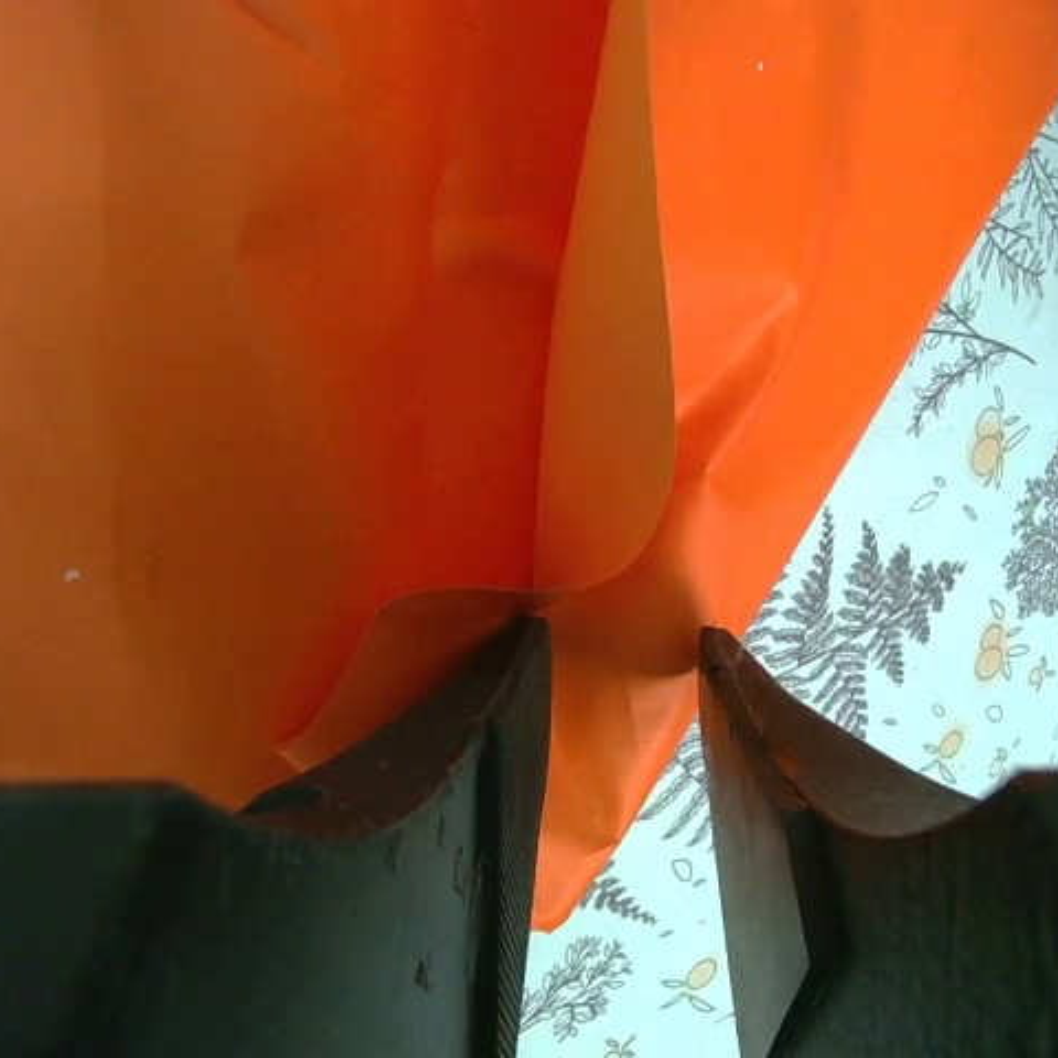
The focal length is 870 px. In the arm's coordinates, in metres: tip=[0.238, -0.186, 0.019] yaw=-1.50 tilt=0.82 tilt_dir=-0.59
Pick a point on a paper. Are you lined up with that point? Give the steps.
Paper: pixel (622, 664)
Going straight down, the gripper lands at: (619, 638)
Gap right in the image: about 0.001 m
Gap up in the image: about -0.005 m
Image right, in the arm's axes = (cos(yaw), sin(yaw)) = (cos(-1.50), sin(-1.50)) = (0.071, -0.997)
Image up, in the arm's axes = (-sin(yaw), cos(yaw)) = (0.997, 0.071)
Move = gap right * image right + gap up * image up = 0.001 * (0.071, -0.997) + (-0.005) * (0.997, 0.071) = (-0.005, -0.001) m
New position = tip + move = (0.238, -0.186) + (-0.005, -0.001) = (0.233, -0.187) m
Distance to move = sqrt((-0.005)^2 + (-0.001)^2) = 0.005 m
Lined up (within 0.02 m)? 0.005 < 0.02, so yes
